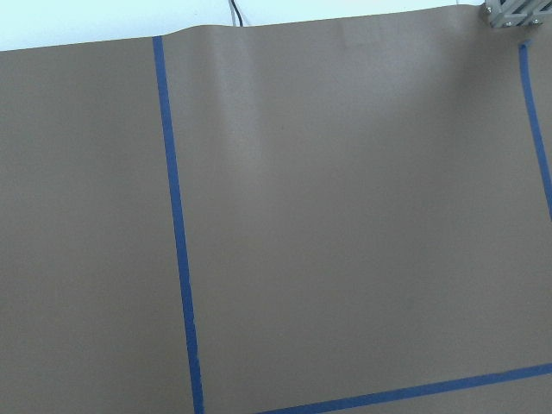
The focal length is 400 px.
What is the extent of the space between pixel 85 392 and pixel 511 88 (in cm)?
54.5

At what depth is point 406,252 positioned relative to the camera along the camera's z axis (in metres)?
0.417

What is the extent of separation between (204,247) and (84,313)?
0.133m

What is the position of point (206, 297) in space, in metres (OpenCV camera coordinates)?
(-0.070, 0.088, 0.400)

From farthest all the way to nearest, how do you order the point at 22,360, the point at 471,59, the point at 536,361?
the point at 471,59 → the point at 536,361 → the point at 22,360

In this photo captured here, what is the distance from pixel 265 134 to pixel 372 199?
0.132 metres

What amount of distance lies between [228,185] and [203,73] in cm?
12.3

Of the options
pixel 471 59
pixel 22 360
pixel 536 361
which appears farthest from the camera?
pixel 471 59

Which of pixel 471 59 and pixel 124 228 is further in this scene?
pixel 471 59

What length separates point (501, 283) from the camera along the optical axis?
1.375 ft

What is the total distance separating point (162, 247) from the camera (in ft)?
1.324

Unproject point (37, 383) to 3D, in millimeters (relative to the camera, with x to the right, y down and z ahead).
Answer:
(-228, 166, 382)

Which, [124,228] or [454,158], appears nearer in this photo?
[124,228]

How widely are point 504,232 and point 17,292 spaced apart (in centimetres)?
50.0

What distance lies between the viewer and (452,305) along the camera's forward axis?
1.356 ft

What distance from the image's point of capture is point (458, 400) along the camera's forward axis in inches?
15.82

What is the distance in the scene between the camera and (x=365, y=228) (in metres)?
0.418

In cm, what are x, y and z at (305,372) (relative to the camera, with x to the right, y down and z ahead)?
(2.9, 16.1, 39.7)

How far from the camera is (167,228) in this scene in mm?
406

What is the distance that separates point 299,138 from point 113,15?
0.311 metres

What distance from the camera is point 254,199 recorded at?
0.415 m

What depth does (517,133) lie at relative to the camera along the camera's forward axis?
1.442ft

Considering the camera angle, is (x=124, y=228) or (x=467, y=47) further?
(x=467, y=47)
